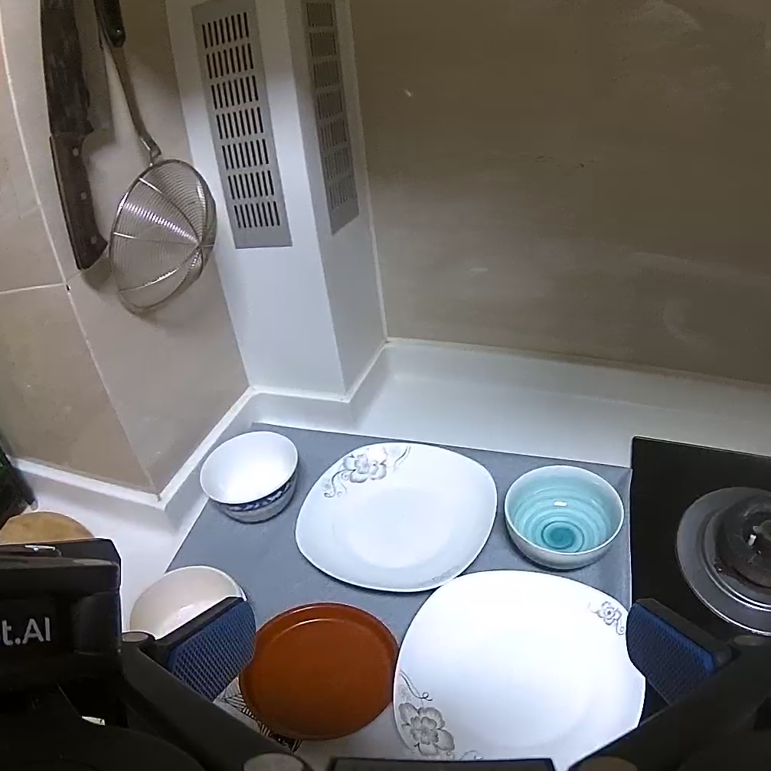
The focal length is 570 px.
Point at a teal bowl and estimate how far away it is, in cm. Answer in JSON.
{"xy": [563, 512], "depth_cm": 61.4}
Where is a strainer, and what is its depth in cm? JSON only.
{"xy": [162, 236], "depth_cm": 47.5}
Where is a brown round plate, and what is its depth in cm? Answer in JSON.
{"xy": [320, 675], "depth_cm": 48.9}
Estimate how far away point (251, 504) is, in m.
0.597
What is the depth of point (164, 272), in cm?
49.8
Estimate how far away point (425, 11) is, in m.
0.502
